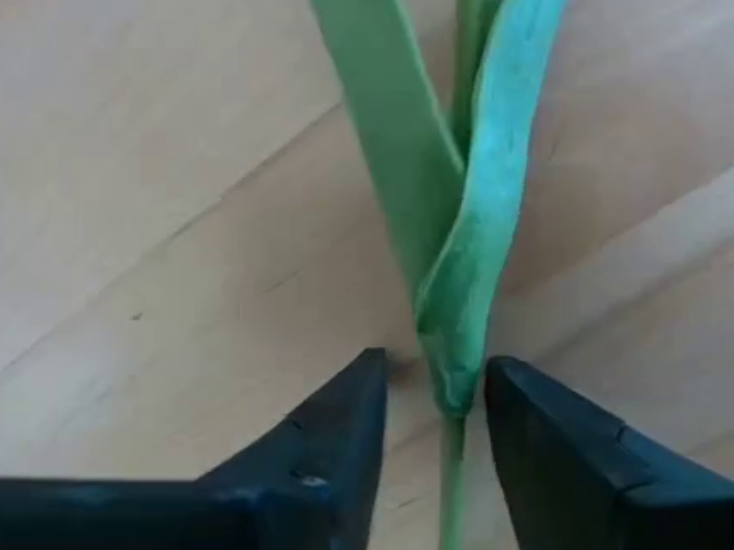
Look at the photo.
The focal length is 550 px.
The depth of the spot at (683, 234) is 3.6 in.
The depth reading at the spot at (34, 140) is 4.4 in.
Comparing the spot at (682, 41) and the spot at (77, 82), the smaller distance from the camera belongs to the spot at (682, 41).
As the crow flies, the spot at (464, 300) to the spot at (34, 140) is 3.5 in.
